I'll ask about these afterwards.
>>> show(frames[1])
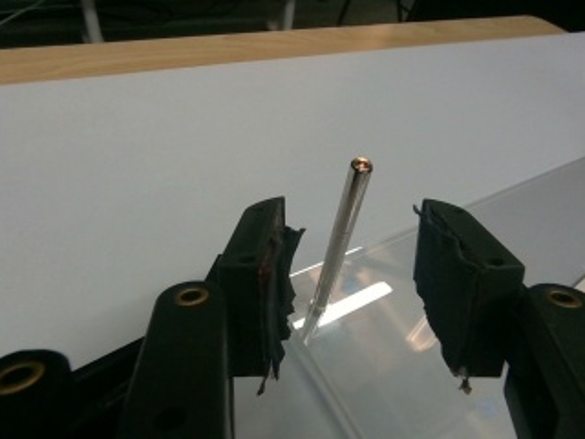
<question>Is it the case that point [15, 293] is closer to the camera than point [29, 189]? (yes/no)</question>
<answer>Yes</answer>
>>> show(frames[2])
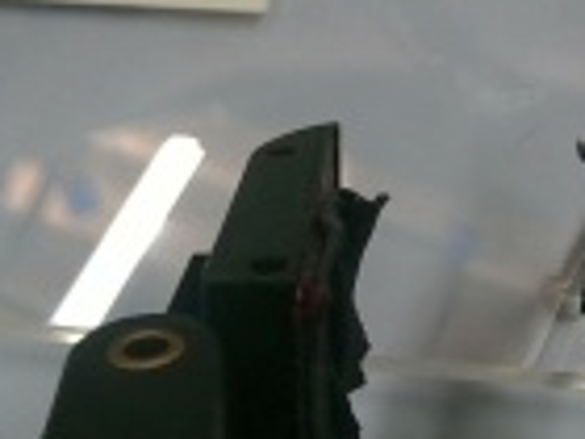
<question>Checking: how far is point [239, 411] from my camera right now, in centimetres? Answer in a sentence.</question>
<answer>Relative to the camera, point [239, 411] sits at a depth of 7.7 centimetres.</answer>
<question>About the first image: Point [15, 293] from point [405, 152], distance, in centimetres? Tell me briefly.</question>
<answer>The 3D distance between point [15, 293] and point [405, 152] comes to 19.5 centimetres.</answer>
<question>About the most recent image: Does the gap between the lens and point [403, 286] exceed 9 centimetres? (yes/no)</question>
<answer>Yes</answer>
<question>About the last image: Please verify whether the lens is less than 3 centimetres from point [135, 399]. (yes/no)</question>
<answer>No</answer>
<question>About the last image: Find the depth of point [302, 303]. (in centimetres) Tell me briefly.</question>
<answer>Measured from the camera, point [302, 303] is 7.5 centimetres away.</answer>
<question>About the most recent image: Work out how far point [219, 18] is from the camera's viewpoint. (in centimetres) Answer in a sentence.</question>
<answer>From where the picture was taken, point [219, 18] is about 17.0 centimetres away.</answer>
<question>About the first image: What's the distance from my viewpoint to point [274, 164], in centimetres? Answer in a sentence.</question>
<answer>The distance from the camera to point [274, 164] comes out to 20.5 centimetres.</answer>
